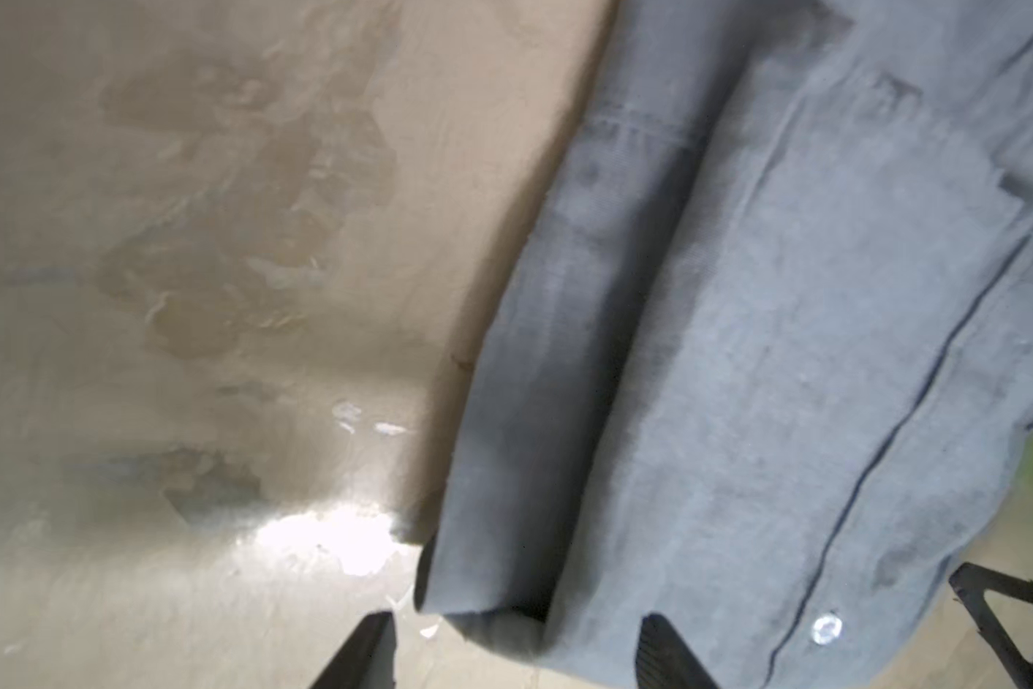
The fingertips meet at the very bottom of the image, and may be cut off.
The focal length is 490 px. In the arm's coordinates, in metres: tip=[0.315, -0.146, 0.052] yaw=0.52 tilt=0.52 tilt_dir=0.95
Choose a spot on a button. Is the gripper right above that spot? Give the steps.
Button: at (827, 627)
Going straight down, the gripper lands at: (451, 552)
Error right in the image ≈ 0.134 m
Error up in the image ≈ -0.058 m
Image right, in the arm's axes = (cos(yaw), sin(yaw)) = (cos(0.52), sin(0.52)) = (0.868, 0.497)
Image up, in the arm's axes = (-sin(yaw), cos(yaw)) = (-0.497, 0.868)
Move = error right * image right + error up * image up = 0.134 * (0.868, 0.497) + (-0.058) * (-0.497, 0.868) = (0.145, 0.016) m
Target = tip + move = (0.315, -0.146) + (0.145, 0.016) = (0.460, -0.130) m
Distance to move = sqrt(0.145^2 + 0.016^2) = 0.146 m
Lined up (within 0.02 m)? 0.146 >= 0.02, so no
